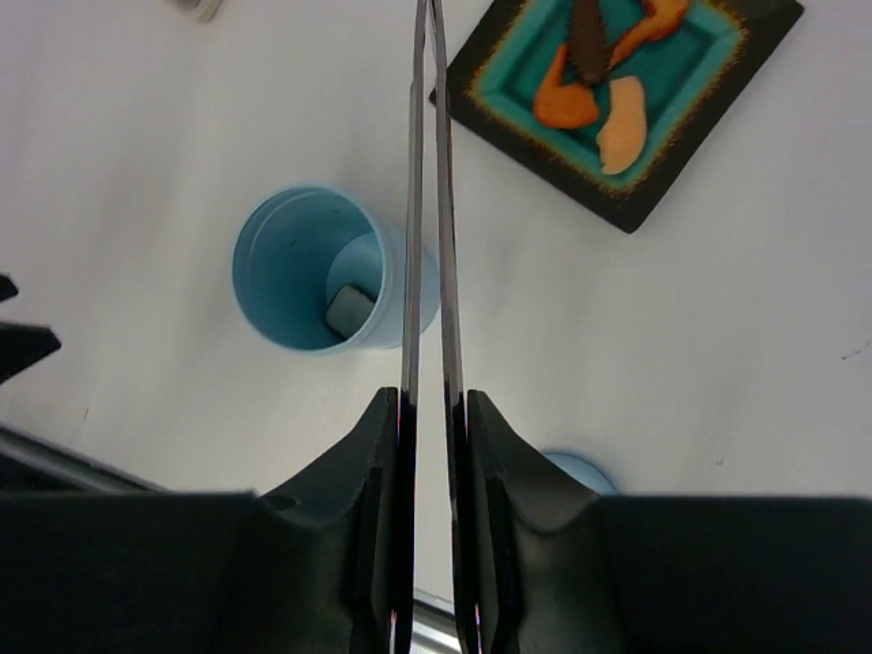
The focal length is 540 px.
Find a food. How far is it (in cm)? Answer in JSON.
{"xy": [621, 136], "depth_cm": 41.5}
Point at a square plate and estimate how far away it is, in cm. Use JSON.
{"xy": [691, 74], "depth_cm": 41.4}
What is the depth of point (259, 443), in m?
0.50
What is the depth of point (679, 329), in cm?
42.6
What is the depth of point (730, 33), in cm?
40.5
